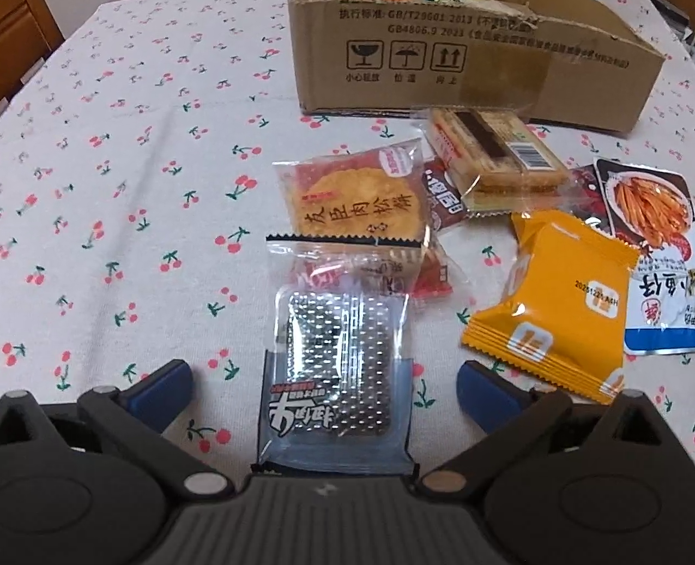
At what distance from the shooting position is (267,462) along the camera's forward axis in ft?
0.41

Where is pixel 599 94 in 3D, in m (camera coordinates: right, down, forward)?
(0.174, -0.125, 0.215)

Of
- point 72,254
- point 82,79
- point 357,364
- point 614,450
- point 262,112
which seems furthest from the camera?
point 82,79

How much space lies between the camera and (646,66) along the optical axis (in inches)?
7.44

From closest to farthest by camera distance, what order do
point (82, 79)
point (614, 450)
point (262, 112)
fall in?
point (614, 450) < point (262, 112) < point (82, 79)

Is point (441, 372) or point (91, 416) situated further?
point (441, 372)

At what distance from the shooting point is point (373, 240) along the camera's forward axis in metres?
0.15

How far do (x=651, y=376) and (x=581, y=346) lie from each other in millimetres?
68

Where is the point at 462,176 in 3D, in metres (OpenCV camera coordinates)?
(0.054, -0.049, 0.180)

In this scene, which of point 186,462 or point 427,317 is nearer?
point 186,462

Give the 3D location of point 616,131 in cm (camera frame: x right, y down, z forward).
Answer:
(21.3, -11.5, 25.1)

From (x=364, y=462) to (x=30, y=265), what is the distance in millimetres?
199

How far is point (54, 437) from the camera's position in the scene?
62 mm

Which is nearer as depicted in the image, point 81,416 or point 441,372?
point 81,416

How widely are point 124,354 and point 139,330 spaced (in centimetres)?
1.3

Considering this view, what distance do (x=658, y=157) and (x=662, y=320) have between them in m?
0.17

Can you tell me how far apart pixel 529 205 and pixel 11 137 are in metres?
0.38

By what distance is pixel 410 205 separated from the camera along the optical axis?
166 millimetres

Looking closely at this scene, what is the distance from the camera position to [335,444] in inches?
5.03

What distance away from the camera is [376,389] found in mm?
134

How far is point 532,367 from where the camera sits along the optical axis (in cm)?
14.7

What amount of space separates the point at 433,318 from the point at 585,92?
0.19 meters

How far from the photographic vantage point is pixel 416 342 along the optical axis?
0.16 meters
